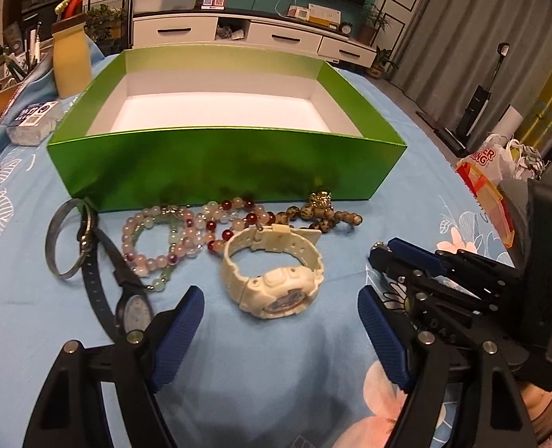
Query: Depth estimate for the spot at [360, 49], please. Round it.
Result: The spot at [360, 49] sits about 65 in away.
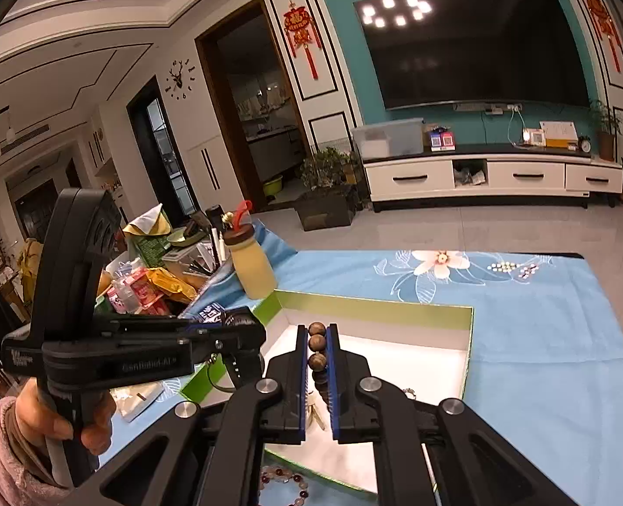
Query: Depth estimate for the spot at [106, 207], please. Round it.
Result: The spot at [106, 207] sits about 5 in away.
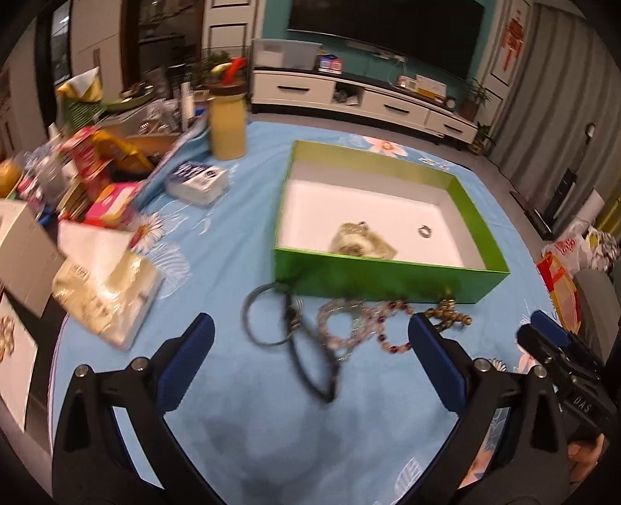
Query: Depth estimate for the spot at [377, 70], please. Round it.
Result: The spot at [377, 70] sits about 63 in away.
